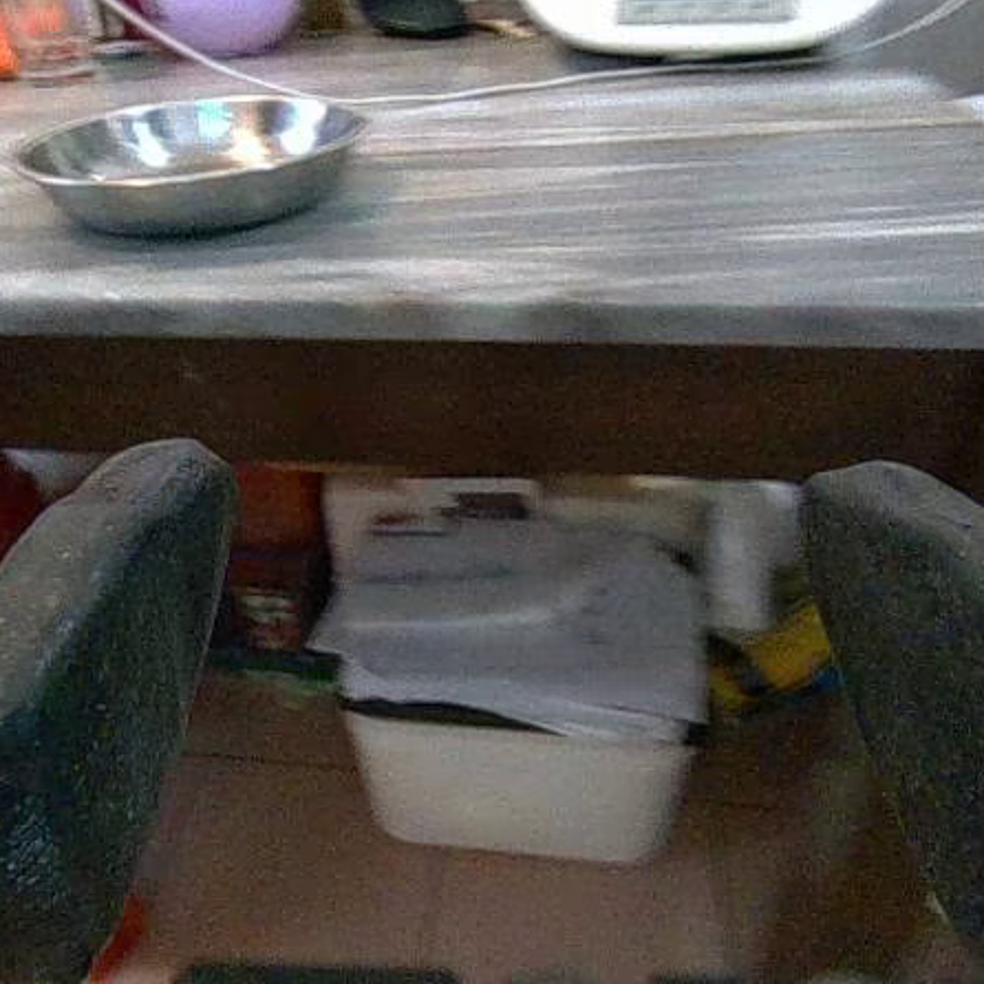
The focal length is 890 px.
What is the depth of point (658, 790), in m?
0.79
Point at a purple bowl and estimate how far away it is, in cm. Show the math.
Pixel: (252, 3)
Edges: (151, 17), (298, 5)
Span in pixels = sqrt((298 - 151)^2 + (17 - 5)^2) = 147 px
True span ≈ 12.4 cm
Depth = focal length * true span / span in pixels = 890 * 12.4 / 147 = 75.1 cm
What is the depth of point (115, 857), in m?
0.07
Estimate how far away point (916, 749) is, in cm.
7.9
